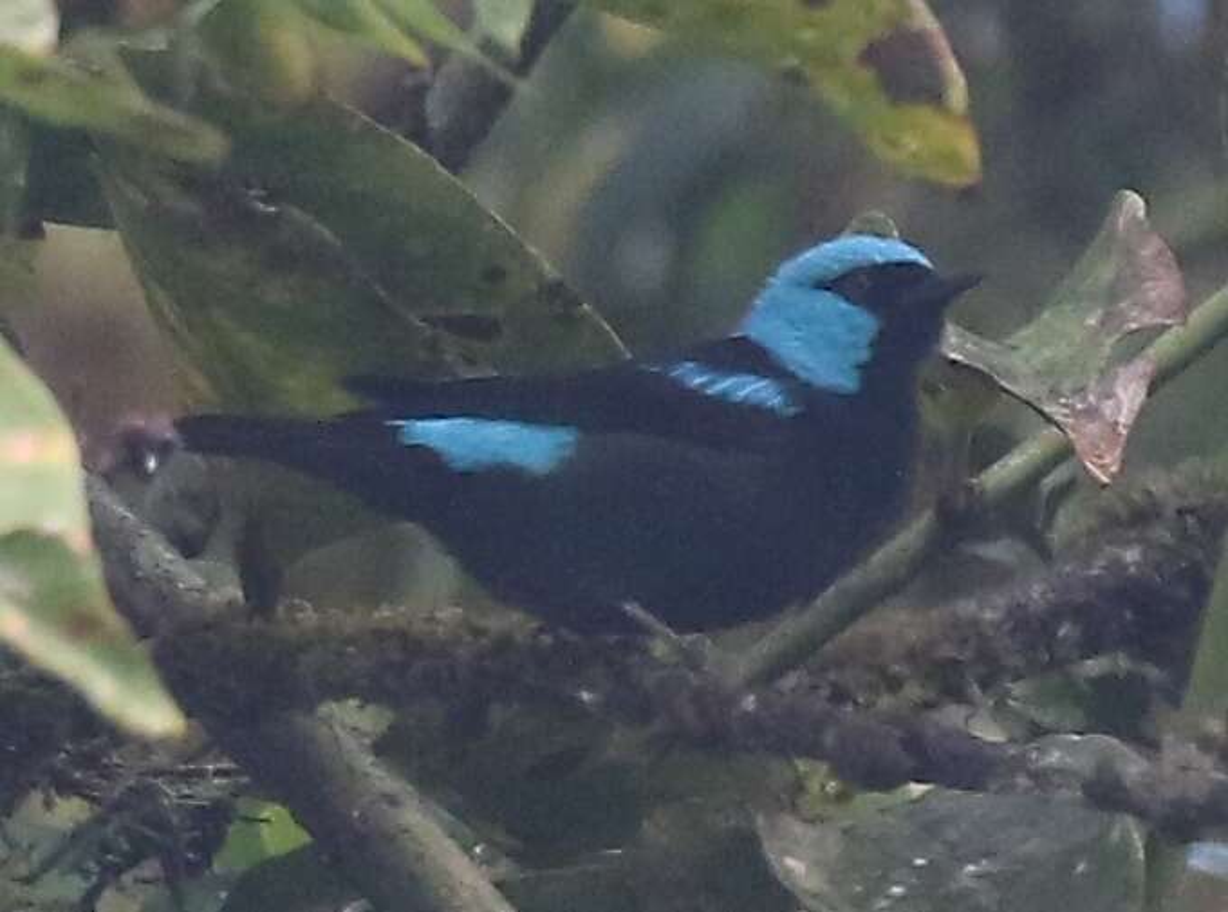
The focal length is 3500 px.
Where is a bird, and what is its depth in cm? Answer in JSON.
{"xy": [654, 450], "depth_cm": 81.6}
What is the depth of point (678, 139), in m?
0.927
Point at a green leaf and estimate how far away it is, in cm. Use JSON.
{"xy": [338, 268], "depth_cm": 63.5}
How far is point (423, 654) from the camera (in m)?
0.618
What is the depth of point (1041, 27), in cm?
99.2
